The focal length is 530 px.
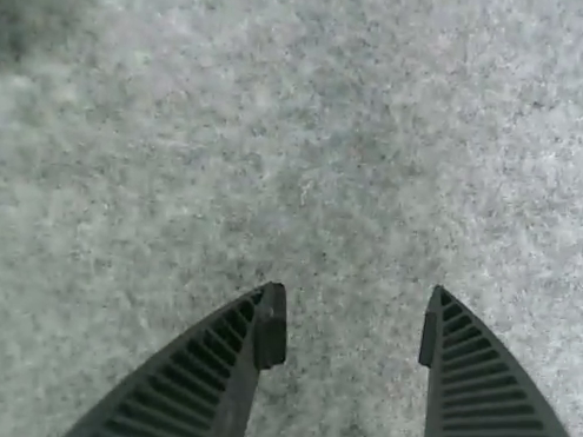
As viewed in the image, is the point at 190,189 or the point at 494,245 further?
the point at 494,245

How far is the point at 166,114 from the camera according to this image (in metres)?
0.146

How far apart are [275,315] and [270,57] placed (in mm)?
78

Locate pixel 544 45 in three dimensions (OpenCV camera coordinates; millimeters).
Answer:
(90, -61, 183)

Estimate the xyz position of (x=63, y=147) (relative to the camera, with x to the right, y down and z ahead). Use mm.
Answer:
(-58, -18, 138)

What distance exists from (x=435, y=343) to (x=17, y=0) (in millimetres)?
133

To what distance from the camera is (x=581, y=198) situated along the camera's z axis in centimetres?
18.0

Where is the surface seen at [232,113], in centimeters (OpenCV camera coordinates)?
(-1.7, -3.0, 15.1)

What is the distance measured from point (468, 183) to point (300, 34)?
70 millimetres

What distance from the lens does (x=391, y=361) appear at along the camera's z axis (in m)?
0.154

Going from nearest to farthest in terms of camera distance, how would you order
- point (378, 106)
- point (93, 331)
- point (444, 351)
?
point (444, 351)
point (93, 331)
point (378, 106)

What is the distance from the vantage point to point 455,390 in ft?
0.311

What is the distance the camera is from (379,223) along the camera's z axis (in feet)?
0.520

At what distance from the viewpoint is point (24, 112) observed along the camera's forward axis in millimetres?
137

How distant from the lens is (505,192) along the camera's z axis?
172 millimetres

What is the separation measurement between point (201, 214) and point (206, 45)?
0.048m

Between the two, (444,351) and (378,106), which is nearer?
(444,351)

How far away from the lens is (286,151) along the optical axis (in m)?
0.154

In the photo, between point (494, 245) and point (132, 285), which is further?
point (494, 245)

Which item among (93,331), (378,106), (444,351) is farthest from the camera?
(378,106)

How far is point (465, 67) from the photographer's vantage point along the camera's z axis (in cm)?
17.4

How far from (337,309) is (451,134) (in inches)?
2.67

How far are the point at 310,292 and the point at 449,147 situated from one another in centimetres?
6.6
